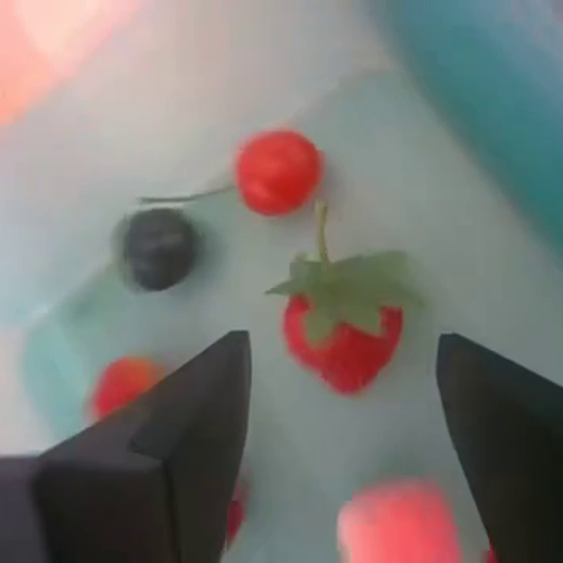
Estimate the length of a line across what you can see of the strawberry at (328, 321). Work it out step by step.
True span ≈ 4.1 cm
Endpoints: (301, 365), (372, 253)
Span in pixels = √((372 − 301)² + (365 − 253)²) = 133 px
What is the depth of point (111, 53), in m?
0.19
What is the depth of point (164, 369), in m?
0.17
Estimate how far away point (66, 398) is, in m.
0.19
